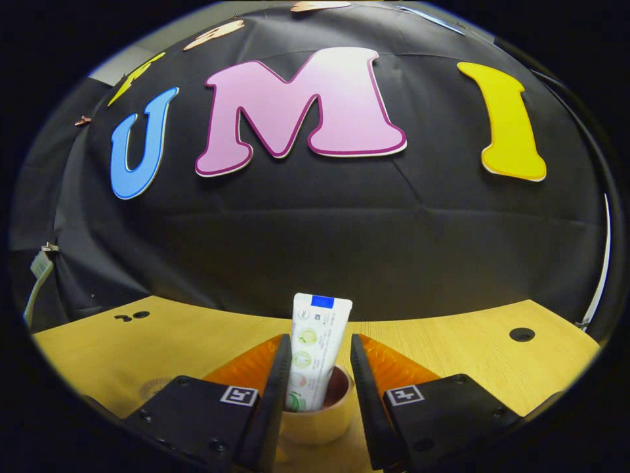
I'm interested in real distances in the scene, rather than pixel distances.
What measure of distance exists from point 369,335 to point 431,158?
362 millimetres

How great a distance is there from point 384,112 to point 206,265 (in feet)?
1.572

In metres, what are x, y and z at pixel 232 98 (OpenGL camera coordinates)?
(-0.155, 0.295, -0.292)

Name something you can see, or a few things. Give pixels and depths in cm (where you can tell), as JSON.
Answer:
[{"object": "cup", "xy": [318, 420]}, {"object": "toothpaste", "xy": [315, 348], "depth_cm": 13.4}]

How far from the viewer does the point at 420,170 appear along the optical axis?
284 mm

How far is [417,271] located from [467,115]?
1.113 ft

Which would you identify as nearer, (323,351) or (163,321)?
(323,351)

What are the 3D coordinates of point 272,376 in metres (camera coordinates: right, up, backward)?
(-0.023, -0.082, -0.085)

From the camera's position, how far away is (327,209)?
328mm

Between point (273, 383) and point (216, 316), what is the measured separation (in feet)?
1.470

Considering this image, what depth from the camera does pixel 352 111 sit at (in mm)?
275

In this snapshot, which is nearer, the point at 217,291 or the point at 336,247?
the point at 336,247

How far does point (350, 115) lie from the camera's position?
0.278 m

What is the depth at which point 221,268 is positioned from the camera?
408 mm

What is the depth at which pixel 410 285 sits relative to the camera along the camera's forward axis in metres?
0.344

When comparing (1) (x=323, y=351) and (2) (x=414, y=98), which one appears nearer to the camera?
(1) (x=323, y=351)

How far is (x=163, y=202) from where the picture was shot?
37.6cm

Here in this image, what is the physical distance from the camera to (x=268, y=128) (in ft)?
0.980
